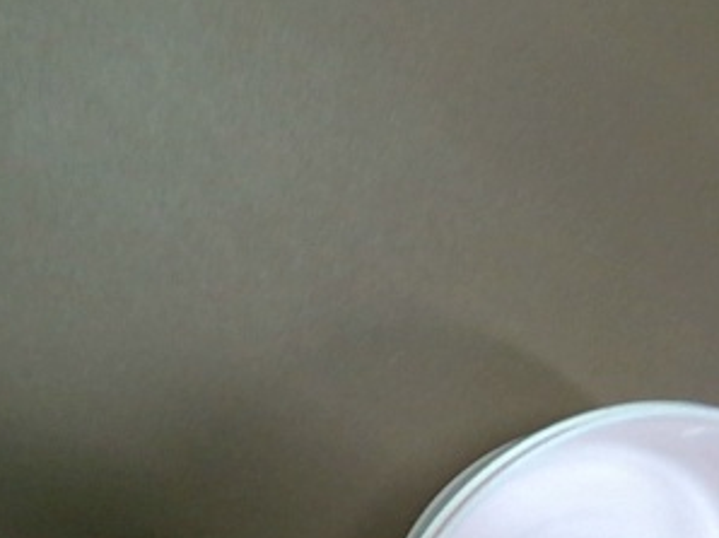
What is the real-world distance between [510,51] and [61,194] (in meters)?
0.104

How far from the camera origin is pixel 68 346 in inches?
8.17

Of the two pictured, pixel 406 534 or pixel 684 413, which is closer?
pixel 684 413

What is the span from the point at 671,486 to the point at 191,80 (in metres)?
0.144

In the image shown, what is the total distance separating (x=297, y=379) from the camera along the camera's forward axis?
0.214 meters

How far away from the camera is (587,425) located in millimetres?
196

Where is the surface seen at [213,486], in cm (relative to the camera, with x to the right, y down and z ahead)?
(-3.2, 4.8, 21.1)

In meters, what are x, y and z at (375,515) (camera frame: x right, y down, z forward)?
(0.004, 0.057, 0.216)

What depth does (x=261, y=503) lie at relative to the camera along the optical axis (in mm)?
212

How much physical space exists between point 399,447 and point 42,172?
96mm

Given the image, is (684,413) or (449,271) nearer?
(684,413)

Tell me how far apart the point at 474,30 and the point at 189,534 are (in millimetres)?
131

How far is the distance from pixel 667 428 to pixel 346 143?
0.316 ft

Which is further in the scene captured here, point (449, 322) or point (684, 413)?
point (449, 322)

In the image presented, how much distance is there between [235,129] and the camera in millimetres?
213

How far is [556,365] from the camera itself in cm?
22.3

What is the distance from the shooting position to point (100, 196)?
0.686ft

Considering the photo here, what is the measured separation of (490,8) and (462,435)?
10.1 cm

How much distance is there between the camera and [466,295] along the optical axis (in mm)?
220

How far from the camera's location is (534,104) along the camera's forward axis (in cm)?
22.3

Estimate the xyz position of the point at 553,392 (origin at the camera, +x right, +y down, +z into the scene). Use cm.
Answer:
(4.7, 3.0, 22.3)
